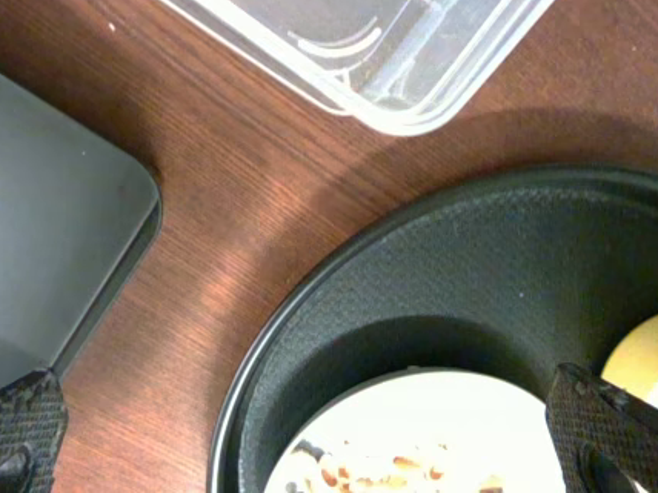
- How far are the gripper fingertips from the round black tray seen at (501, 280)? Answer in a sentence.
- It's 20.6 centimetres.
